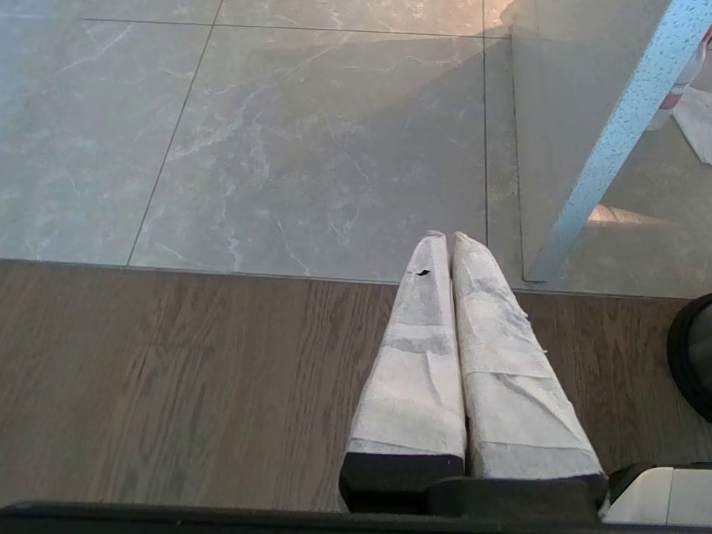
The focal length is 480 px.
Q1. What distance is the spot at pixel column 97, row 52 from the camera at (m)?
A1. About 1.103 m from the camera.

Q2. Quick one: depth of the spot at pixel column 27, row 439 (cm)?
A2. Somewhere near 73.1 cm.

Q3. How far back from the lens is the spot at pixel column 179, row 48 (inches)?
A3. Maybe 43.1 in.

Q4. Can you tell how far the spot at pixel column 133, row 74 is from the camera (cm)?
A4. Maybe 106.5 cm.

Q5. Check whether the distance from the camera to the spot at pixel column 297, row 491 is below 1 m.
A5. yep

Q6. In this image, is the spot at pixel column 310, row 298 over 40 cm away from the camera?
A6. yep

